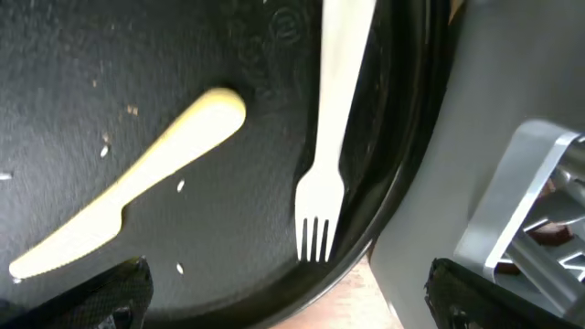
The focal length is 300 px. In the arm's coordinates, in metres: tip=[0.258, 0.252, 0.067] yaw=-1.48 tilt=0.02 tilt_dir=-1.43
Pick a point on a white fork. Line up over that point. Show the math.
White fork: at (348, 14)
Spot straight below the gripper: (287, 171)
Error right in the picture ≈ 0.025 m
Error up in the picture ≈ 0.077 m
Picture right, in the arm's axes = (cos(yaw), sin(yaw)) = (cos(-1.48), sin(-1.48)) = (0.091, -0.996)
Picture up, in the arm's axes = (-sin(yaw), cos(yaw)) = (0.996, 0.091)
Move = error right · picture right + error up · picture up = 0.025 · (0.091, -0.996) + 0.077 · (0.996, 0.091) = (0.079, -0.018) m
Goal = tip + move = (0.258, 0.252) + (0.079, -0.018) = (0.337, 0.234) m
Distance to move = √(0.079² + (-0.018)²) = 0.081 m
Lined up before moving (within 0.02 m)? 0.081 ≥ 0.02, so no
